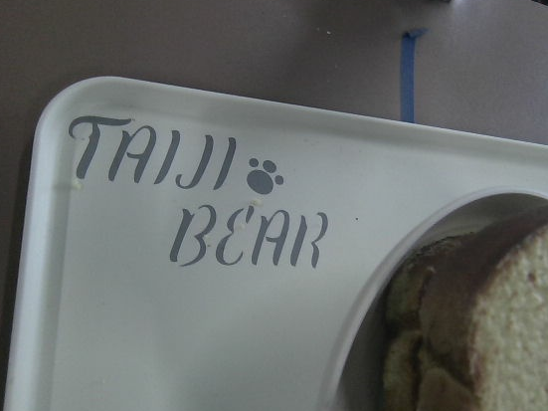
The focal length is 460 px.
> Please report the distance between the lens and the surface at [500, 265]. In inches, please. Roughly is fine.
5 in.
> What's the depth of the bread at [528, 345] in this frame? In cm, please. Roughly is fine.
It's 12 cm away.
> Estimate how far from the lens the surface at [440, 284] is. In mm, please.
136 mm, roughly.
